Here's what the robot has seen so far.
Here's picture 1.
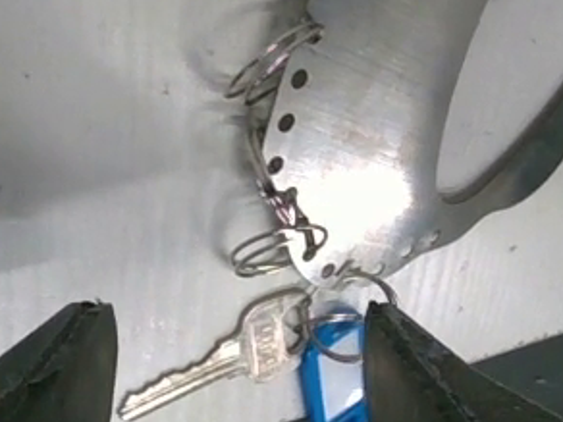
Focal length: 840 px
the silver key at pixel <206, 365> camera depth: 0.20 metres.
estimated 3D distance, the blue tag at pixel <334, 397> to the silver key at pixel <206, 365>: 0.05 metres.
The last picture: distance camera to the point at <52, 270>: 0.16 metres.
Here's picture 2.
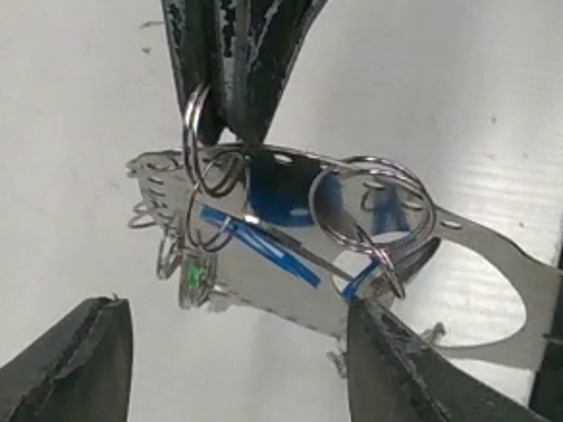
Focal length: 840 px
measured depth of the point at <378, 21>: 0.44 metres.
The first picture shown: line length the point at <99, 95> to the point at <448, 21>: 0.08 metres.
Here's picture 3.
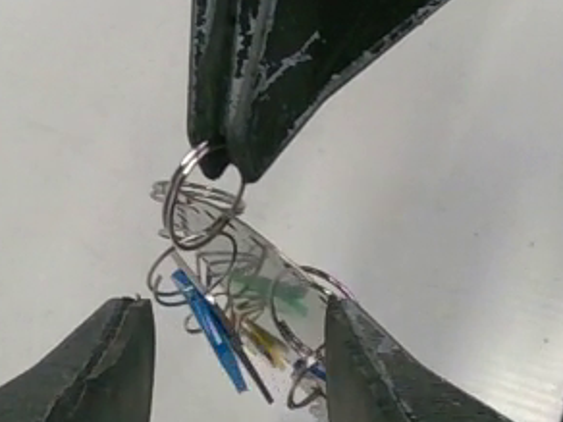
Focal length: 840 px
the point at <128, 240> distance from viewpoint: 0.50 metres.
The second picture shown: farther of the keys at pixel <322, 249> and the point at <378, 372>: The keys at pixel <322, 249>.
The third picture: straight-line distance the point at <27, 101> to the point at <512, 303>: 0.34 metres.
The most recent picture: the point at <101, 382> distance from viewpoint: 0.10 metres.
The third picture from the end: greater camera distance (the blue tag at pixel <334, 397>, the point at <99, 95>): The blue tag at pixel <334, 397>.
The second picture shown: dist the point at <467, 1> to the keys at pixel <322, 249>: 0.29 metres.
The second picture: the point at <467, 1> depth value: 0.43 metres.
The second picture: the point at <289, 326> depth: 0.41 metres.
